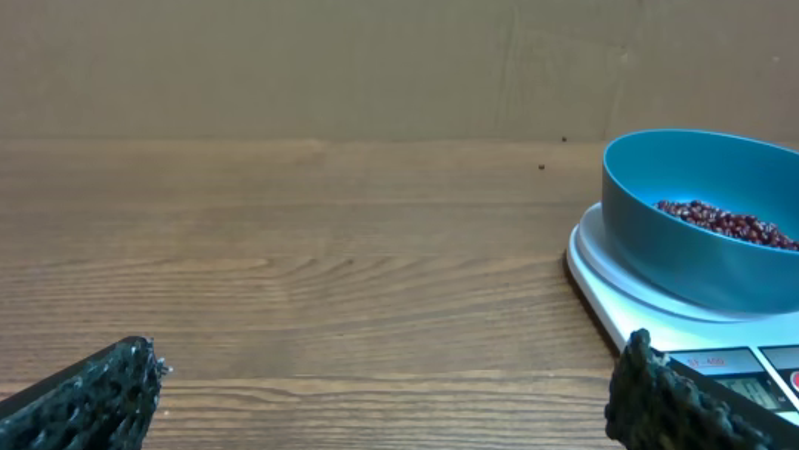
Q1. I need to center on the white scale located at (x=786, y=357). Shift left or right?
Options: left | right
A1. right

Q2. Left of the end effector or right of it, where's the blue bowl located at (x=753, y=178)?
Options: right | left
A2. right

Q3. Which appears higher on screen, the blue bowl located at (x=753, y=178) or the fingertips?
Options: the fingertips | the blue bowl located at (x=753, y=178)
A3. the blue bowl located at (x=753, y=178)

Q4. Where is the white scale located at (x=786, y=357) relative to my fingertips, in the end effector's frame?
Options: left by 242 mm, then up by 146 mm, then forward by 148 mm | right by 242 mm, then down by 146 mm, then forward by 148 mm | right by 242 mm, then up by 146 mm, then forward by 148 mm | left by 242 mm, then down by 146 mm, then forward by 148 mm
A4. right by 242 mm, then down by 146 mm, then forward by 148 mm

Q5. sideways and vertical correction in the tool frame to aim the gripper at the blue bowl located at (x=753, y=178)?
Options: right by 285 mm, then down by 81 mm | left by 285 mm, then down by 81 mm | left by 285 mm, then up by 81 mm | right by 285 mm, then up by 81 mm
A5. right by 285 mm, then down by 81 mm

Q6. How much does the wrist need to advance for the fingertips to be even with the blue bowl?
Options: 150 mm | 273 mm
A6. 273 mm

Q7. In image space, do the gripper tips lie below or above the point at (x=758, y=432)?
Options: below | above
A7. above

